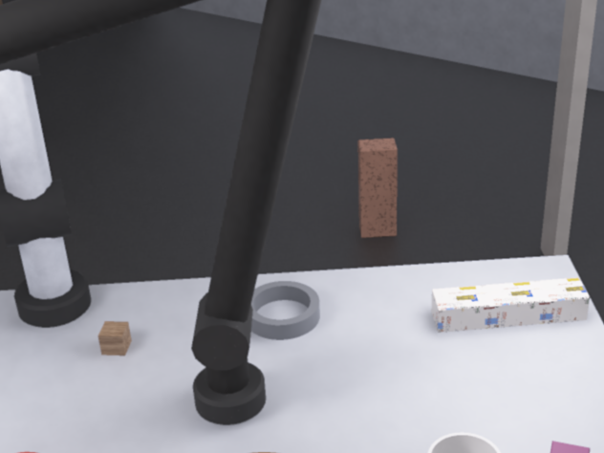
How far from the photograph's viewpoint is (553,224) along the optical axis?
9.004 ft

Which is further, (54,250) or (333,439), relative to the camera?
(54,250)

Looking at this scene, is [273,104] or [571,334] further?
[571,334]

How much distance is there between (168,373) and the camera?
119.6cm

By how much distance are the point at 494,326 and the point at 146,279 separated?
5.809 feet

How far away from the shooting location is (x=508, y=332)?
1.233 m

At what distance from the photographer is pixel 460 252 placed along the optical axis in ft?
9.546

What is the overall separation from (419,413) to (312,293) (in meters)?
0.246

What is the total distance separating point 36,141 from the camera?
1211 millimetres

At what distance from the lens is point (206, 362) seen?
42.02 inches

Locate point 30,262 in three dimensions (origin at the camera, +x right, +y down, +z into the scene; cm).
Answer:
(-35.2, 4.6, 125.6)

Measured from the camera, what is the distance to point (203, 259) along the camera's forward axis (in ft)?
9.650

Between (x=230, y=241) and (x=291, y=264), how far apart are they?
6.232 feet

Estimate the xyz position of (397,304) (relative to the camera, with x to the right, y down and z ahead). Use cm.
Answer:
(12.9, 10.6, 129.6)

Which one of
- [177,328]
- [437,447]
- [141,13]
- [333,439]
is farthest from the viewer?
[177,328]

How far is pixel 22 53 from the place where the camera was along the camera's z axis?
87.5cm

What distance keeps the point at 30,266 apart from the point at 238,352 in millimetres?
358
